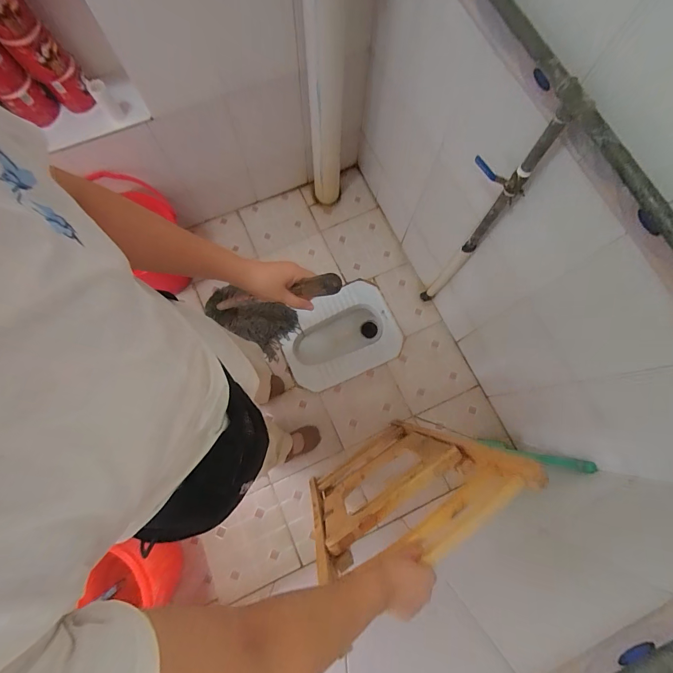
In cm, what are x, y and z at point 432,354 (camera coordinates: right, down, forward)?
(40.0, 7.5, 147.4)

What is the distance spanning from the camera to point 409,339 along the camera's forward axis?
149.8cm

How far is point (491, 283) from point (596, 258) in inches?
16.06

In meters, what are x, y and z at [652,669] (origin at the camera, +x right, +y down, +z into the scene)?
(0.345, 0.363, 0.384)

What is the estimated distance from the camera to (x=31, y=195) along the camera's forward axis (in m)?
0.262

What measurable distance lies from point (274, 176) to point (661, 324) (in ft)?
4.612

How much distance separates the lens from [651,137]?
58.8 cm

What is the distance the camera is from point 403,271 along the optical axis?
5.035 ft

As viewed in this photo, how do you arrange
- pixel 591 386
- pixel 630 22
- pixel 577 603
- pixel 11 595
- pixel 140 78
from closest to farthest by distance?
pixel 11 595
pixel 630 22
pixel 577 603
pixel 591 386
pixel 140 78

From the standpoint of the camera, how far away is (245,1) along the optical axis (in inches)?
35.26

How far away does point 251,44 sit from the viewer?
39.92 inches

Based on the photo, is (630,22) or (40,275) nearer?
(40,275)

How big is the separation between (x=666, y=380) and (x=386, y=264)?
1.050 meters

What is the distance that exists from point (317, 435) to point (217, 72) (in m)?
1.271

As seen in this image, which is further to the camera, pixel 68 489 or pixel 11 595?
pixel 68 489

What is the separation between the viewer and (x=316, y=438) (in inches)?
52.68

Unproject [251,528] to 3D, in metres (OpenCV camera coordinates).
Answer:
(-0.313, 0.701, 1.289)

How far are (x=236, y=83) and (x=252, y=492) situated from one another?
1428mm

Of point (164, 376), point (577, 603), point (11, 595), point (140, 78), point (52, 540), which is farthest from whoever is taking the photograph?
point (140, 78)

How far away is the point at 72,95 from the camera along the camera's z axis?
976 mm

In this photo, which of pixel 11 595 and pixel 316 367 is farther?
pixel 316 367

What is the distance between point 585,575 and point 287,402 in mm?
1021

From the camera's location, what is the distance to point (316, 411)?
54.91 inches
